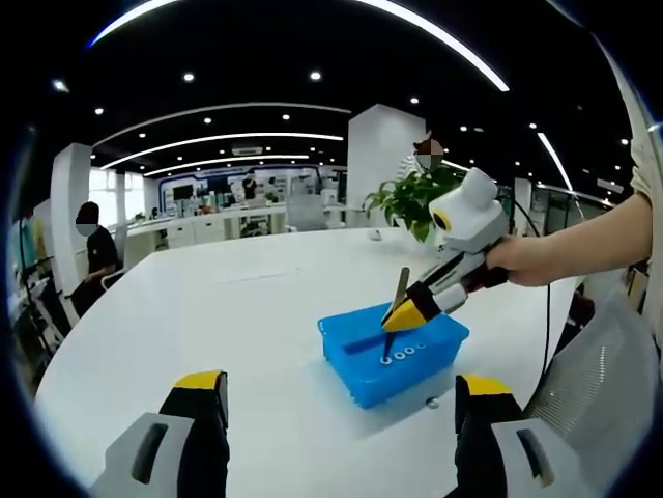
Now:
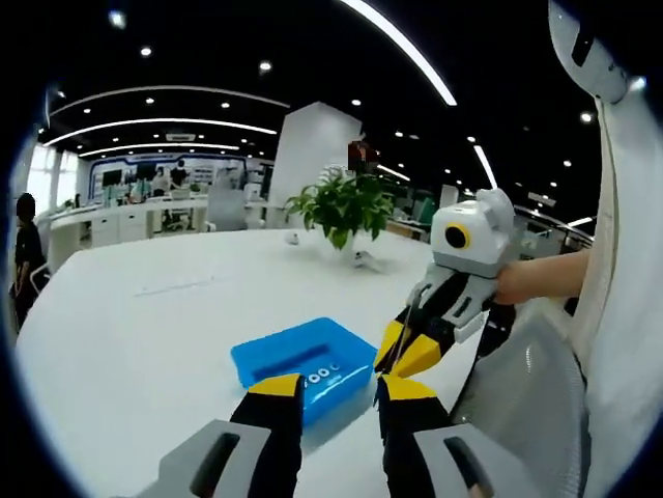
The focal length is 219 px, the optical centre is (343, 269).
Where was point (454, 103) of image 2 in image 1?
[507, 89]
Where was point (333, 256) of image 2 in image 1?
[417, 249]
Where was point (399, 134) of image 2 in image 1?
[463, 128]
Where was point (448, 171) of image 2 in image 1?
[517, 163]
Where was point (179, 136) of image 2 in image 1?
[246, 150]
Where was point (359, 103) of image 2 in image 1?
[418, 101]
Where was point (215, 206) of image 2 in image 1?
[294, 211]
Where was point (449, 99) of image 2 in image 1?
[502, 86]
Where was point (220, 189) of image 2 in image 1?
[296, 195]
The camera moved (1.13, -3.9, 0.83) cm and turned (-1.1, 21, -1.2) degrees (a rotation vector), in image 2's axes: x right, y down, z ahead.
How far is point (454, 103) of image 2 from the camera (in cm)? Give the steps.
In image 1: (507, 89)
Lens distortion: too large to triangulate
Depth ≈ 164.9 cm
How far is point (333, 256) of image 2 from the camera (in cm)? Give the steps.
In image 1: (417, 249)
Lens distortion: small
Corrected for the turn = (417, 249) rotated by (1.1, -21, 1.2) degrees = (335, 247)
Disparity in y = 247 - 256 = -9 px, too small to triangulate
Depth ≈ 84.8 cm
